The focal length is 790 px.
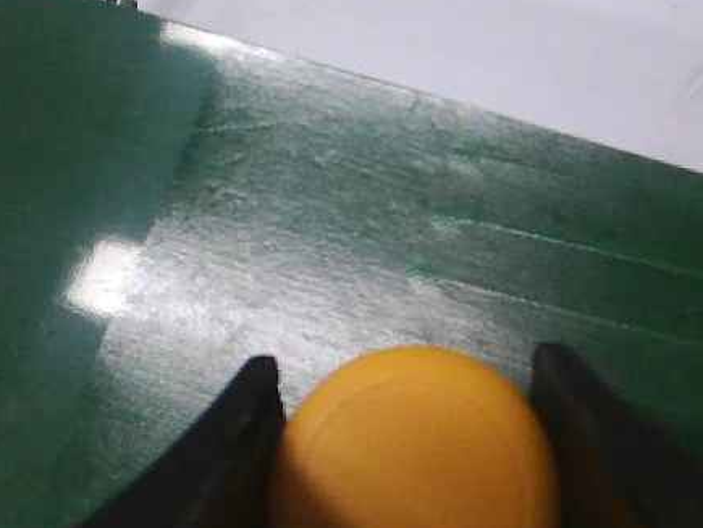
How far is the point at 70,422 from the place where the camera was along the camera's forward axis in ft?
0.613

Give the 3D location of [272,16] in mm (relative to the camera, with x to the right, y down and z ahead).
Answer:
(-28, -88, 280)

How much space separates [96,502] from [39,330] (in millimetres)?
41

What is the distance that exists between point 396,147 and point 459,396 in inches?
4.00

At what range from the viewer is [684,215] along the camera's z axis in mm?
176

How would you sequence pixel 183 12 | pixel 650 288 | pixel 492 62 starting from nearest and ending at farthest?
pixel 650 288 < pixel 492 62 < pixel 183 12

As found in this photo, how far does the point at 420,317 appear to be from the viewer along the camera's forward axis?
0.591 feet

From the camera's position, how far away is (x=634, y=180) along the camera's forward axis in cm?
17.9

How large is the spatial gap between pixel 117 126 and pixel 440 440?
13.6 centimetres

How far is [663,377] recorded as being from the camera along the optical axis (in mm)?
171

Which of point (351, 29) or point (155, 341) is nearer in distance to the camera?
point (155, 341)

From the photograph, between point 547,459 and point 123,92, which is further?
point 123,92

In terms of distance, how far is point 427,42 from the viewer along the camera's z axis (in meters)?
0.270

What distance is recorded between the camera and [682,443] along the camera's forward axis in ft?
0.550

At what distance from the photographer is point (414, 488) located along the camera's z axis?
9.3 centimetres

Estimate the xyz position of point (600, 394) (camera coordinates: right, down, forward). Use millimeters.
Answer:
(30, 16, 96)

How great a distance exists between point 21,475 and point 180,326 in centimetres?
4.6

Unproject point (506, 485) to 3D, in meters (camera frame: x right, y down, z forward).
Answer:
(0.018, 0.025, 0.092)

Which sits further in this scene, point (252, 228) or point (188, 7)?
point (188, 7)

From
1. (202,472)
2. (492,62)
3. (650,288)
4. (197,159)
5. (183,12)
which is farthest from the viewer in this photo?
(183,12)

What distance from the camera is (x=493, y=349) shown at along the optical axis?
0.177m

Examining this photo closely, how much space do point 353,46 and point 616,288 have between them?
14.1 cm

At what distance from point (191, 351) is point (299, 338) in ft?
0.082
